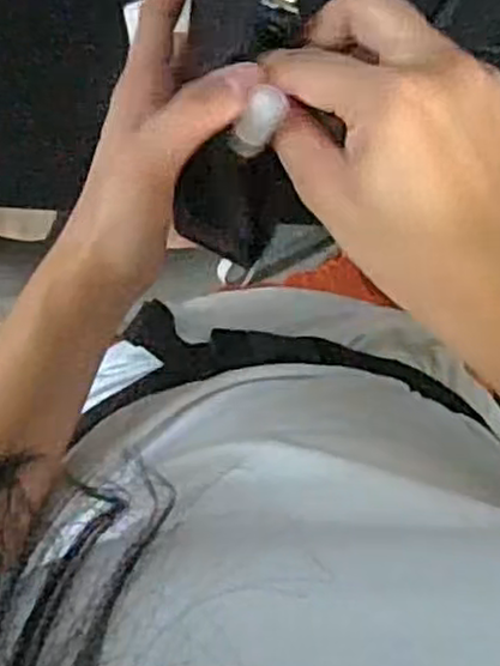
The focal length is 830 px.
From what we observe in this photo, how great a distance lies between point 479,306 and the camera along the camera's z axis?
0.280 metres

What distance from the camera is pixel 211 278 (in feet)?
1.705

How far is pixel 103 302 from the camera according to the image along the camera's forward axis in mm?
321

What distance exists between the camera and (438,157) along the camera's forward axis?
0.261 meters

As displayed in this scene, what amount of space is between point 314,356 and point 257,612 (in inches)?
8.67

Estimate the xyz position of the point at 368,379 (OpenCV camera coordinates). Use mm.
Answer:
(53, 19, 389)

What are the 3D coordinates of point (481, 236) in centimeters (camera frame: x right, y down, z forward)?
(7.4, -3.3, 27.3)

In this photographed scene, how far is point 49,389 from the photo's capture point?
32.3 centimetres

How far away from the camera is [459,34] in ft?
1.698

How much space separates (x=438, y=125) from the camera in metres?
0.258

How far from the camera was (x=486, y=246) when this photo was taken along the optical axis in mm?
274

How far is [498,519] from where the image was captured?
0.248 meters

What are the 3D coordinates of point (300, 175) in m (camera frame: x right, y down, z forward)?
(0.017, -0.057, 0.293)
